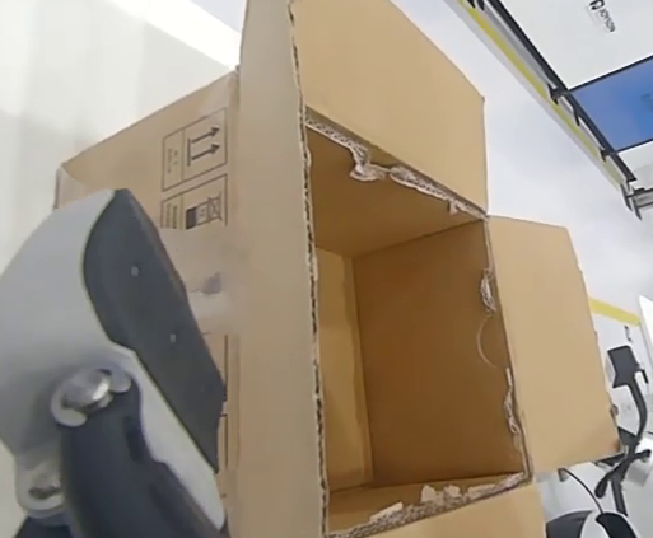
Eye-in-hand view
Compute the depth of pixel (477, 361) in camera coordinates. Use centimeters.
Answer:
Roughly 52.6 centimeters.
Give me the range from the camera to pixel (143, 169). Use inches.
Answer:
It's about 14.2 inches away.
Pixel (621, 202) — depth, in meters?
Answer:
About 5.032 meters.
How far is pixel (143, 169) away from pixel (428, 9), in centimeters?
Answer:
Somewhere around 260.2 centimeters.
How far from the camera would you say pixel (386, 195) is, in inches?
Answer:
Roughly 19.5 inches.
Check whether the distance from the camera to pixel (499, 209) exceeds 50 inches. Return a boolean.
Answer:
true
